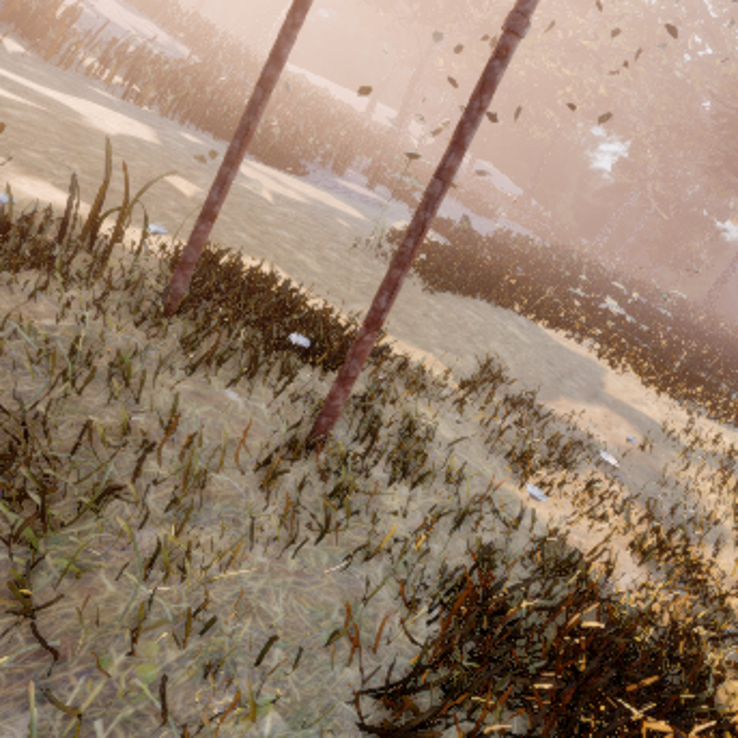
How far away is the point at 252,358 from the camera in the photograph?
6.32 meters

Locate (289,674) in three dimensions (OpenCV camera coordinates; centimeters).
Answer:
(-37, 158, 409)

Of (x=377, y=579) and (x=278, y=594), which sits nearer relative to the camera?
(x=278, y=594)

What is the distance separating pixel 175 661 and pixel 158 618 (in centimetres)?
29

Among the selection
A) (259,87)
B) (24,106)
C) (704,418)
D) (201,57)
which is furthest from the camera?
(201,57)

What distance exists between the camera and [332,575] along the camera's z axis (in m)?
4.87

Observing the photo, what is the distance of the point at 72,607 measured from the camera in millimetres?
4241

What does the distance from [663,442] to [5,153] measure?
11.6m

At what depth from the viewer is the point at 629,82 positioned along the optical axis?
53835 millimetres

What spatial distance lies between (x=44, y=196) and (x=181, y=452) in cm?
566

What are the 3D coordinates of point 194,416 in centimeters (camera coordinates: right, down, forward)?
(-129, 31, 575)

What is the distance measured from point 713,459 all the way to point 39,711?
11.9 m

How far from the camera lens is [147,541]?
183 inches

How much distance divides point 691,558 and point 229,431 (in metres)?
5.53

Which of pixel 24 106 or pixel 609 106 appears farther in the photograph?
pixel 609 106

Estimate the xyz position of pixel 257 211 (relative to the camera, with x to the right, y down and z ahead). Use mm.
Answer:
(-2098, -3126, 13640)

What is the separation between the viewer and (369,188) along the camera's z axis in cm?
2813

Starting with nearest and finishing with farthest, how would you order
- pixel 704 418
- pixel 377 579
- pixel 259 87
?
1. pixel 377 579
2. pixel 259 87
3. pixel 704 418

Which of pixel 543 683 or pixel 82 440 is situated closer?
pixel 543 683

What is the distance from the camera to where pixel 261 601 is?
4.49 m

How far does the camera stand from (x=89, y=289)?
6.41 meters

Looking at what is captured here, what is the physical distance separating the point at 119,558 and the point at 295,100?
37.7 m

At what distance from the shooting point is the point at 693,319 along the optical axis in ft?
138
